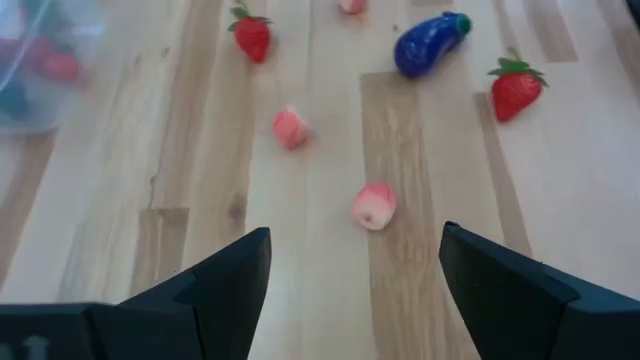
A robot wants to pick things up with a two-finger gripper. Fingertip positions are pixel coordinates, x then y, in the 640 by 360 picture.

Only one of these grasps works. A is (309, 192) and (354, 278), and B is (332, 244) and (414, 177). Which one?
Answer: B

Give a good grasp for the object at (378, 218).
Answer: [[338, 202], [409, 216]]

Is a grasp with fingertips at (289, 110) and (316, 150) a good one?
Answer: Yes

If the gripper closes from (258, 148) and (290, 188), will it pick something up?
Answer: No

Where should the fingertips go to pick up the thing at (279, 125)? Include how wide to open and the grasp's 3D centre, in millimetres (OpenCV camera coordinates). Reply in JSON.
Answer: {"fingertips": [[264, 144], [322, 124]], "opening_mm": 47, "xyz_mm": [-23, -37, 251]}

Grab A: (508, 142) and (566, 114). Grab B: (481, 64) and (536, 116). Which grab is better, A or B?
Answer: B

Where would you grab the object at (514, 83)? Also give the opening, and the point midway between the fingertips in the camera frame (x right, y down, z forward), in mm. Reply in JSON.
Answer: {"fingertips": [[465, 71], [552, 115]], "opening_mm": 71, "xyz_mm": [142, -70, 247]}

